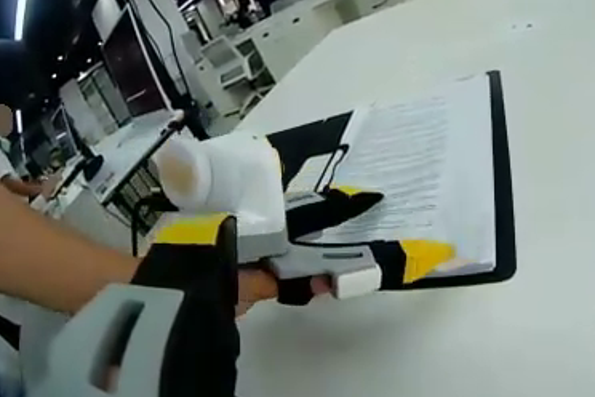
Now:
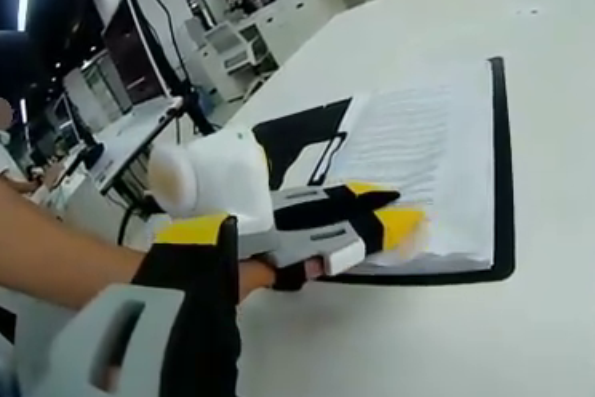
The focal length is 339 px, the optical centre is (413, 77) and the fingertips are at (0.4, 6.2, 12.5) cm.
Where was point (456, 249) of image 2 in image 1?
[459, 252]
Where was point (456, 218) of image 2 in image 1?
[459, 223]
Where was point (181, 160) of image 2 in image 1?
[197, 154]
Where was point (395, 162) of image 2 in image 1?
[397, 172]
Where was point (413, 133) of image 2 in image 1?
[413, 144]
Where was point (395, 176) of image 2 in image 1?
[397, 185]
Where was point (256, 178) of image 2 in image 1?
[269, 179]
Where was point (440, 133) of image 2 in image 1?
[440, 144]
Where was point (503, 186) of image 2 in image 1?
[502, 192]
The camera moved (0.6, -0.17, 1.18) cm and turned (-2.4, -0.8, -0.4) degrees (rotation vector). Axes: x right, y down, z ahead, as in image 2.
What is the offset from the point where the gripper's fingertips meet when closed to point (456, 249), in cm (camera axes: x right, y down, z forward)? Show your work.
Same point in image 1: (459, 252)
Lens distortion: too large to triangulate
Depth by eye ≈ 22.1 cm
Right of the camera ≈ 3.1 cm
Down from the camera ≈ 12.4 cm
From the fingertips = (right, down, depth) - fingertips = (3.1, 12.4, 22.1) - (0.4, 6.2, 12.5) = (2.7, 6.2, 9.6) cm
Would closing now pinch that exact spot? no
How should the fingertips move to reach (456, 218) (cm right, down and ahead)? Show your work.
Same point in image 1: (459, 223)
Lens distortion: too large to triangulate
Depth by eye ≈ 24.8 cm
Right of the camera ≈ 3.4 cm
Down from the camera ≈ 11.0 cm
From the fingertips = (right, down, depth) - fingertips = (3.4, 11.0, 24.8) - (0.4, 6.2, 12.5) = (3.0, 4.8, 12.3) cm
Would closing now pinch that exact spot? no
